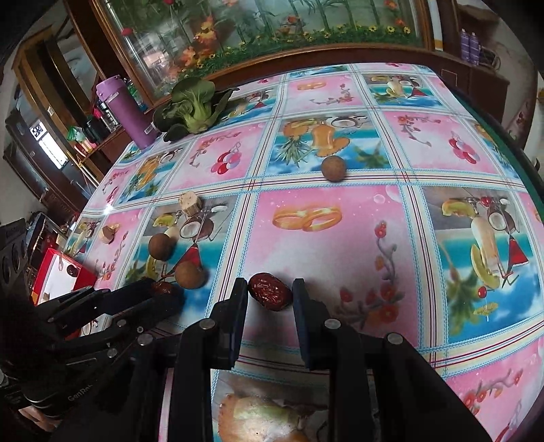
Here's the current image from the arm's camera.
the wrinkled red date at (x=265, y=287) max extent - 2.7 cm.
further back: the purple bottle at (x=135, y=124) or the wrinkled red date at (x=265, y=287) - The purple bottle.
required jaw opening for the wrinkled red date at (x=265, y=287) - 1.8 cm.
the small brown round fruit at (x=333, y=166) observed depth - 15.7 cm.
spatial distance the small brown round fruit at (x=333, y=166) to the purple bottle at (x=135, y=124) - 47.5 cm.
